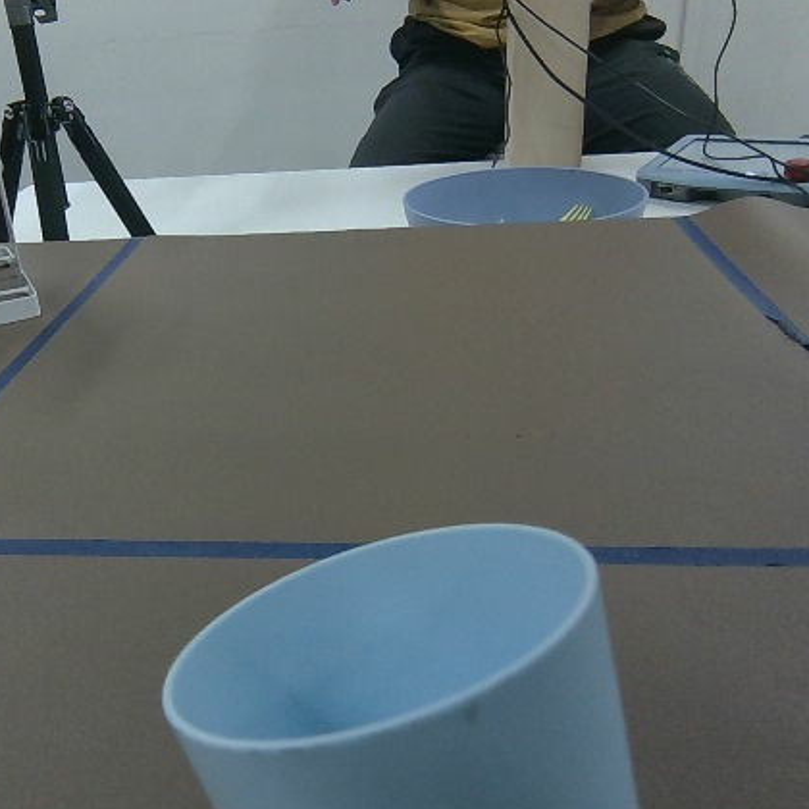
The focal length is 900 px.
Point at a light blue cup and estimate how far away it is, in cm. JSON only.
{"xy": [420, 757], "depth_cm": 14.2}
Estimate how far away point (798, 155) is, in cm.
106.1
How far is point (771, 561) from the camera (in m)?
0.295
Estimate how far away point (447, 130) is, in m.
1.431
